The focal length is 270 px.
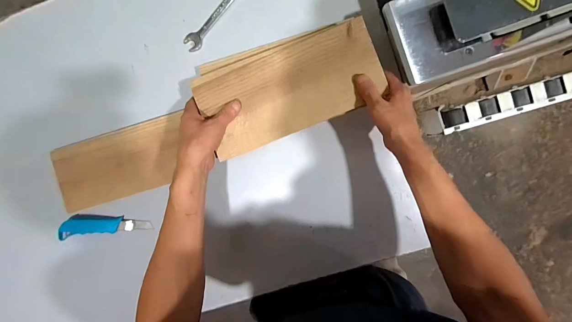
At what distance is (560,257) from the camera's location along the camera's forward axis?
141.9cm

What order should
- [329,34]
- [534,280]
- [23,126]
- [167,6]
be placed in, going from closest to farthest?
[329,34]
[167,6]
[23,126]
[534,280]

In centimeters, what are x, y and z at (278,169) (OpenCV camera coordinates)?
(-1.5, 1.8, 53.7)

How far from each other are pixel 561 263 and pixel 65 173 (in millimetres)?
2141

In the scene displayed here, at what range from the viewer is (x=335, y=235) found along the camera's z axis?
0.54 metres

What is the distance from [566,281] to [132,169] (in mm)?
2117

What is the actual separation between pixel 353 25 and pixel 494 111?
25.8cm

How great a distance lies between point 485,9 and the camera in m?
0.39

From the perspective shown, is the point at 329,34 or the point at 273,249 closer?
the point at 329,34

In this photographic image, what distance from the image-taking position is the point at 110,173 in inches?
21.47

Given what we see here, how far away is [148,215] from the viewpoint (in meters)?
0.56

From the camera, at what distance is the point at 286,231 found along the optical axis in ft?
1.80

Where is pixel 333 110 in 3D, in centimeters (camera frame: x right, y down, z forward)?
(7.7, -8.2, 44.6)

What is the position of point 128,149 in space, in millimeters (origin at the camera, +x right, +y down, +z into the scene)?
(-312, -23, 540)

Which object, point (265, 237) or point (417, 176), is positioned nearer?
point (417, 176)

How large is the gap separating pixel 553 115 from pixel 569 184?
36.0 centimetres

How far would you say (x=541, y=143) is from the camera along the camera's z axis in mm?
1368

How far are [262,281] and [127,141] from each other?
388 mm

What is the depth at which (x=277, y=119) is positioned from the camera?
44.7 cm

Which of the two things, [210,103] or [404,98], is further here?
[210,103]

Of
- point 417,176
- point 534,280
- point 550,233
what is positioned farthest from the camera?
point 550,233

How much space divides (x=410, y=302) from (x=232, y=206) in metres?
0.37

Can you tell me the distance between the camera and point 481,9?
1.281 feet
